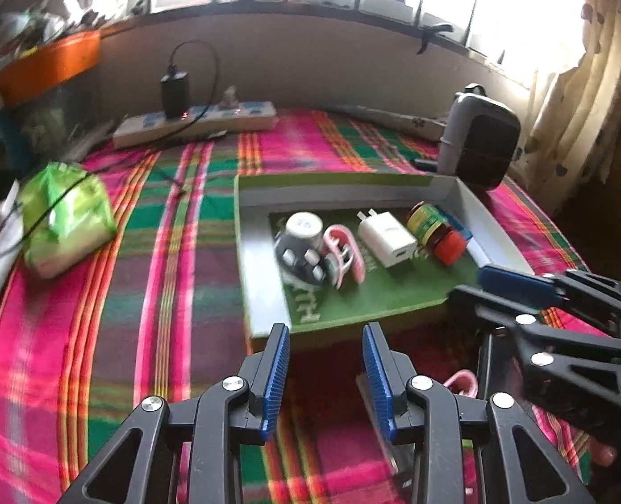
I'm trying to figure out if the spot at pixel <331, 366> or the spot at pixel <454, 305> is closer to the camera. Which?
spot at pixel <454, 305>
Please report the distance between the lens and the spot at pixel <356, 445>. (in metres) Roughly is fine. Number only.
0.12
Does the spot at pixel <408, 207> fall at a range of less than 0.1 m from the camera? (Y/N)
N
closest to cam between the spot at pixel <235, 271> and the spot at pixel <324, 179>?
spot at pixel <235, 271>
Straight-line distance, the spot at pixel <356, 445> to the spot at pixel <331, 366>, in metres? Roughly is fine. Number only.
0.05
